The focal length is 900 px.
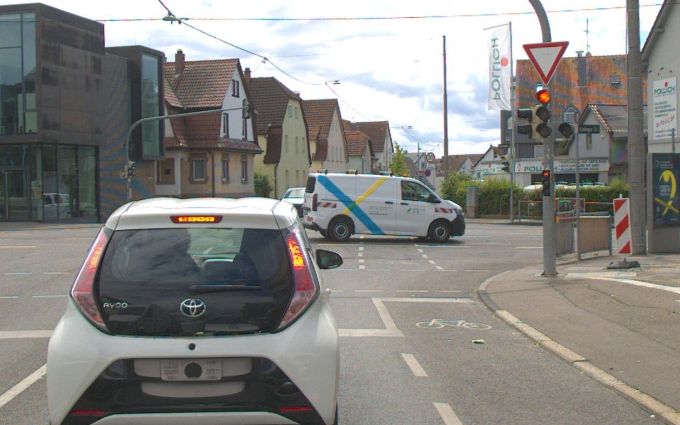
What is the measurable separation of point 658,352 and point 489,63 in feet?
157

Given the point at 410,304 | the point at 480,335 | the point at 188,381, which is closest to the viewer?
the point at 188,381

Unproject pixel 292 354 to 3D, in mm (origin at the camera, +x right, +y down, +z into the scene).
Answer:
(-251, 711, 4753)

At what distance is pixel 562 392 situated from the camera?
721cm

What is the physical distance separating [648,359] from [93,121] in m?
40.9

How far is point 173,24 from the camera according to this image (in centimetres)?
3051

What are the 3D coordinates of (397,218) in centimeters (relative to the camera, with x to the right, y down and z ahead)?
(175, 19, 2714)

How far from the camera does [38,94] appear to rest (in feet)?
136

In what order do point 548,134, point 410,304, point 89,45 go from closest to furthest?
point 410,304
point 89,45
point 548,134

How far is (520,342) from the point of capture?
9.55 m

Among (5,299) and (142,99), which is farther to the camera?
(142,99)

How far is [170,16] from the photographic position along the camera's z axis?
29.7 m

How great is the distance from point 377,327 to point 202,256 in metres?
3.98

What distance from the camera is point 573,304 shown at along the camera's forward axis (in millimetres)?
11889

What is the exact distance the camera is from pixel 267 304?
4.78 meters

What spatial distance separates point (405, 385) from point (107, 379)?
3.07 m

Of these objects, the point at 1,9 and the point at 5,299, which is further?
the point at 1,9

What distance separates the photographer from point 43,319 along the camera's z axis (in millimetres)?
11062

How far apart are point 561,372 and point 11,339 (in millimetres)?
5628

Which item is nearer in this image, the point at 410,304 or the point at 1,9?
the point at 410,304

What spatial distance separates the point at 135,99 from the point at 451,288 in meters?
39.5

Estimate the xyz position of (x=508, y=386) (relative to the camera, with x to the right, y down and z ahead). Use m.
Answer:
(1.38, 1.35, 7.41)

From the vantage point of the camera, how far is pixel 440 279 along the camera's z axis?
16334 millimetres
